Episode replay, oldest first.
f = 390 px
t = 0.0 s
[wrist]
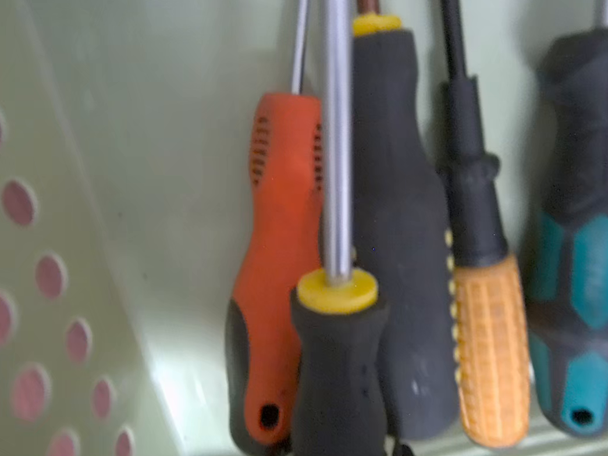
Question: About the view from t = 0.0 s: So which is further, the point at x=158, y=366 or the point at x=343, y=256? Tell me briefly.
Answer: Probably the point at x=158, y=366.

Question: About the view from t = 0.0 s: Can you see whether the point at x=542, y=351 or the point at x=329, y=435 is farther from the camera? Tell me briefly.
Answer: The point at x=542, y=351.

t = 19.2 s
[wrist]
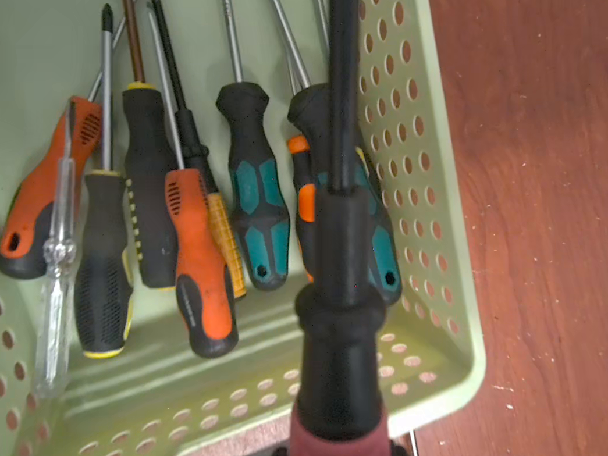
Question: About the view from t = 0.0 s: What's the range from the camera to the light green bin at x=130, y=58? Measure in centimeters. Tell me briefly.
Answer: Depth: 9.6 cm.

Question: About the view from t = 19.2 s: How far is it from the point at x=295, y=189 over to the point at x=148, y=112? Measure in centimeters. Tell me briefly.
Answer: approx 8.2 cm

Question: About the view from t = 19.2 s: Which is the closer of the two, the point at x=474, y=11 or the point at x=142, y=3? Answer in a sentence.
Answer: It looks like the point at x=142, y=3 is nearer.

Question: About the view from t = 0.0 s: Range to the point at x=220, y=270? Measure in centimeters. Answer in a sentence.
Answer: The camera is 11.4 cm from the point at x=220, y=270.

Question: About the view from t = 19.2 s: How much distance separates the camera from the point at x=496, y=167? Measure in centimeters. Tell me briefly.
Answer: Close to 25.6 cm.

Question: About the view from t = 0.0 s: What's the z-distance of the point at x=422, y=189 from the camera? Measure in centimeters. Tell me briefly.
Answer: Roughly 8.8 cm from the viewpoint.

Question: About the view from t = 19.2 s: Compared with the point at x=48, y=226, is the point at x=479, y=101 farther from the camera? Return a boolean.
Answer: True

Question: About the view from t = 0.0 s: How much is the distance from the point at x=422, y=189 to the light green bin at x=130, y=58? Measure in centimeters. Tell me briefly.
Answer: Estimated: 7.4 cm.

